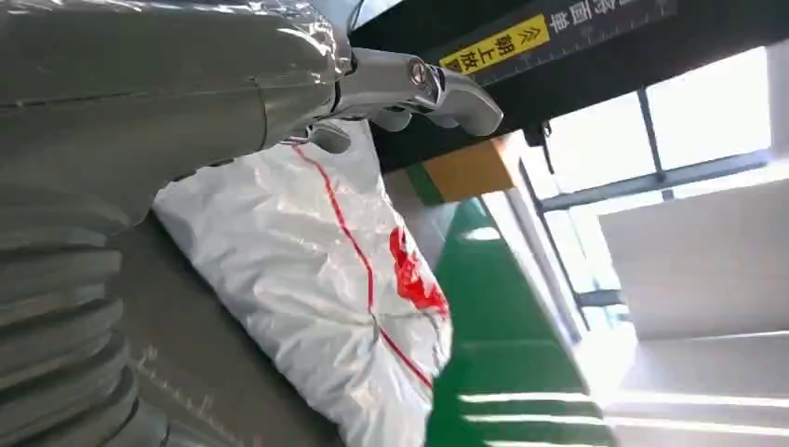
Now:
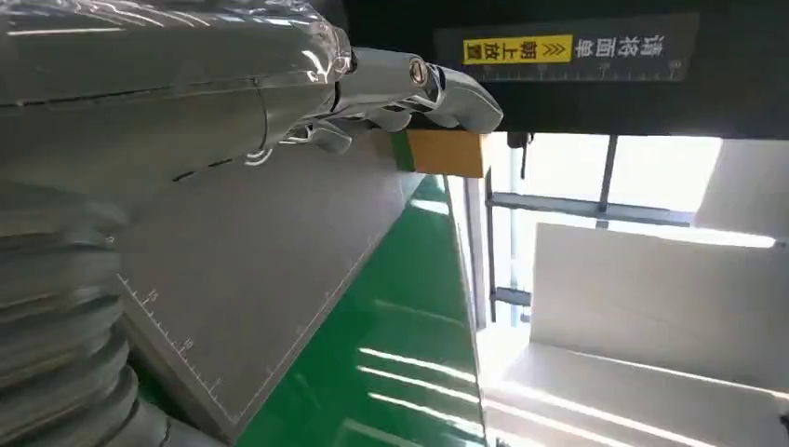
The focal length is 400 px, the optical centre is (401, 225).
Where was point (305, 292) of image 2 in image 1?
hidden
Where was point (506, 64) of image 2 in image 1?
[488, 67]
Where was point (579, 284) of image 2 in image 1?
[667, 263]
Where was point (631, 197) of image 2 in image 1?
[688, 157]
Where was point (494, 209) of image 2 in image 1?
[547, 215]
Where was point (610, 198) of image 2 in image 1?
[665, 165]
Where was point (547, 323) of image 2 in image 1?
[649, 316]
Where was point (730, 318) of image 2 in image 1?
out of view
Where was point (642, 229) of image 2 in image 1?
[714, 184]
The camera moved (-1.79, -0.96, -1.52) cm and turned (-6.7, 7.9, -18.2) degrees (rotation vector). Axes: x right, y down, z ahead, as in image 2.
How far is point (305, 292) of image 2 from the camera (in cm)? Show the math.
Match in image 1: hidden, so can't triangulate
Depth by eye ≈ 39.1 cm
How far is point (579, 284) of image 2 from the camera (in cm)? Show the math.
Match in image 1: (667, 263)
Lens distortion: small
Without the rotation = (667, 263) rotated by (6.7, -7.9, 18.2) degrees = (576, 282)
Shift in x = 576 - 579 = -3 px, too small to triangulate
Depth by eye ≈ 271.5 cm
